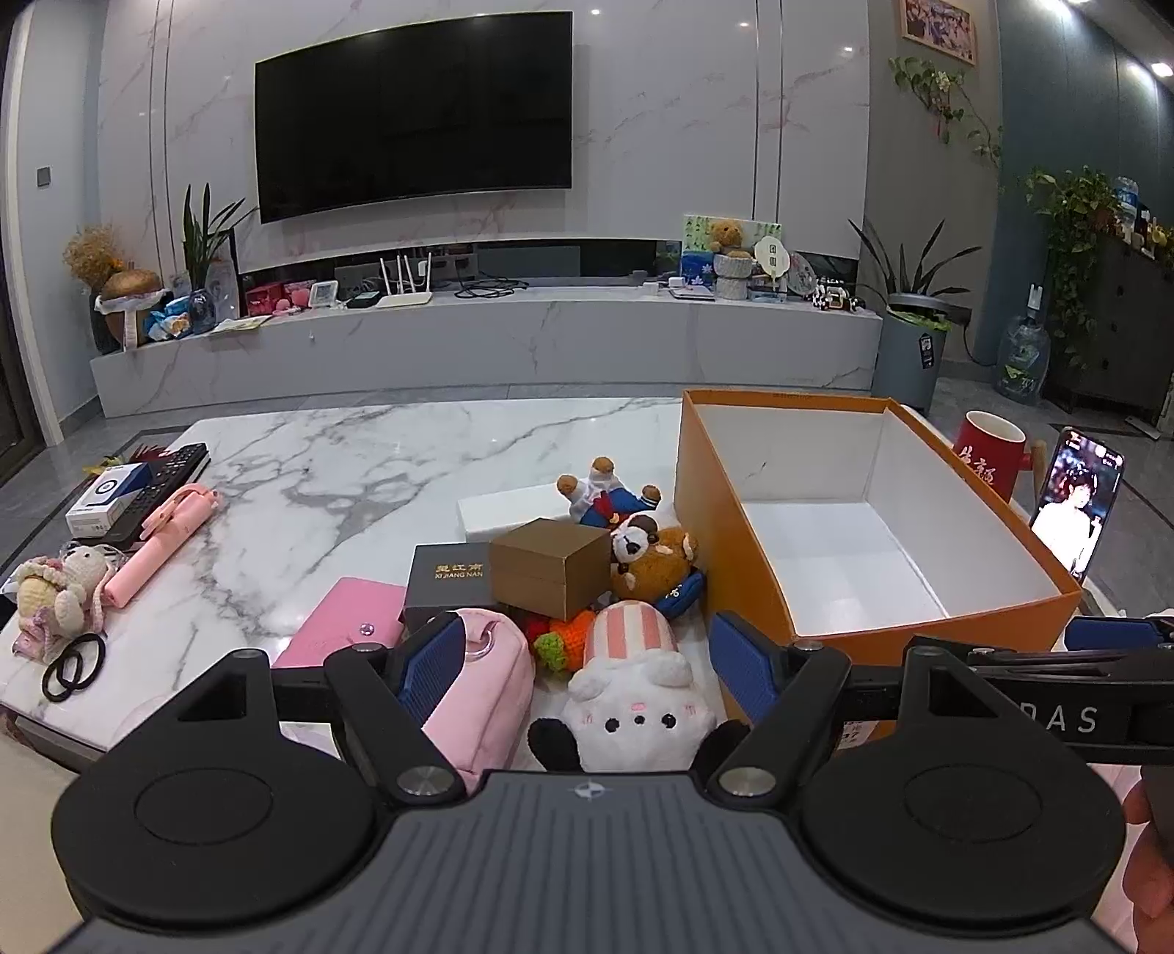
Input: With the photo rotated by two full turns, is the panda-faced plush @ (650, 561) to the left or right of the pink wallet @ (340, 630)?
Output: right
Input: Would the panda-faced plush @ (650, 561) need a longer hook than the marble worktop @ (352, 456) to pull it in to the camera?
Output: no
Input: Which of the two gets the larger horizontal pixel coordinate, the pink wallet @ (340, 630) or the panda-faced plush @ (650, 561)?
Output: the panda-faced plush
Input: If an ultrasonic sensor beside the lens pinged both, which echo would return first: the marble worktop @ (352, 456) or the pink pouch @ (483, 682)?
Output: the pink pouch
